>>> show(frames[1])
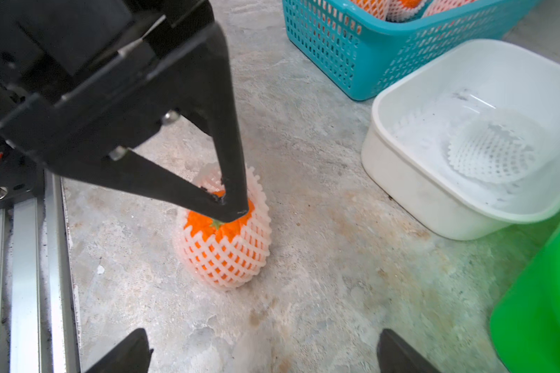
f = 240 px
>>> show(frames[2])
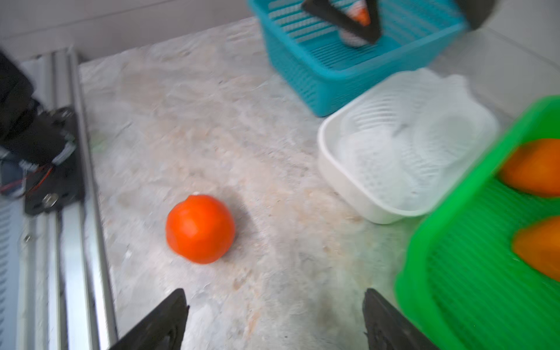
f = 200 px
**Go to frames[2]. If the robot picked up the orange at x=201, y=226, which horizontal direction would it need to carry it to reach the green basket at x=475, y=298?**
Right.

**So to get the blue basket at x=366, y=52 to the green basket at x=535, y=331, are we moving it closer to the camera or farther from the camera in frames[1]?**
Closer.

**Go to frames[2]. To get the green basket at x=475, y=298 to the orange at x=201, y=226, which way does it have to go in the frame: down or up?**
Up.

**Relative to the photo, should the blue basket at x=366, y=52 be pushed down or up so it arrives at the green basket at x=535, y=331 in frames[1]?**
Down.

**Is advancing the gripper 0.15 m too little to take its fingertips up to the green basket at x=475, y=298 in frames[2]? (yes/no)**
No.

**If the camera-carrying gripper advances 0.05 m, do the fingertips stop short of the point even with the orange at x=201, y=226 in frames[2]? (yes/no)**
Yes.

